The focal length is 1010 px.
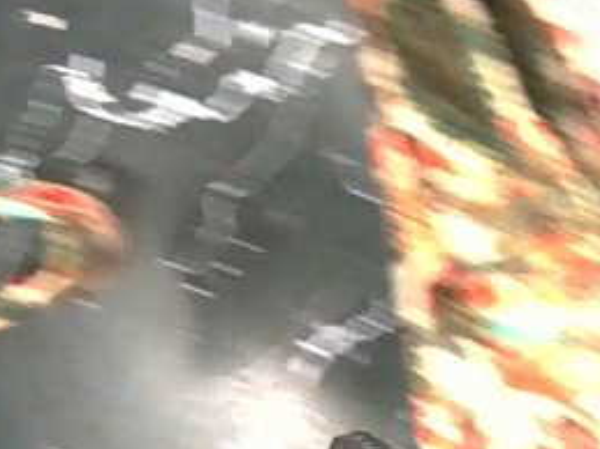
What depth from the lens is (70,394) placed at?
0.254 m

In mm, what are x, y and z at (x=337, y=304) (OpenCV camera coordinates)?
(8, 19, 244)

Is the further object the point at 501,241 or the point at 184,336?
the point at 184,336

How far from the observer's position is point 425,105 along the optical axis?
23.1 centimetres

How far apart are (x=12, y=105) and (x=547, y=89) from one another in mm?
126

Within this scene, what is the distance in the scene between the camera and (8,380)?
0.840 ft

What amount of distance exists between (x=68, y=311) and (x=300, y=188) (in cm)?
6.7

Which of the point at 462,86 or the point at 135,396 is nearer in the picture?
the point at 462,86

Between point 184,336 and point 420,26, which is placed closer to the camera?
point 420,26

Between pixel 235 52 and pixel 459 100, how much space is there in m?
0.054

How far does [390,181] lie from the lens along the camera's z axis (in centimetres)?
24.0

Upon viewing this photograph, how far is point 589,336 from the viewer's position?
0.223 meters

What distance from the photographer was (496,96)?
216mm

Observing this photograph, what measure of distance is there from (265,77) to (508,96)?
5.7 cm

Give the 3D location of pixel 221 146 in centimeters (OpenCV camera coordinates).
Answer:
(-2.0, -1.8, 24.4)

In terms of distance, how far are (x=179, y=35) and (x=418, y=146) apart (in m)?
0.062

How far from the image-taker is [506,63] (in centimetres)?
21.1

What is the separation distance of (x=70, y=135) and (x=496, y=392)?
11.9 centimetres

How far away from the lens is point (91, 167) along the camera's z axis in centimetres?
24.9

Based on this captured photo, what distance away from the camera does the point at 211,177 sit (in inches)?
9.65

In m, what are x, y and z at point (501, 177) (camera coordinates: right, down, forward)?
(0.041, -0.009, 0.225)
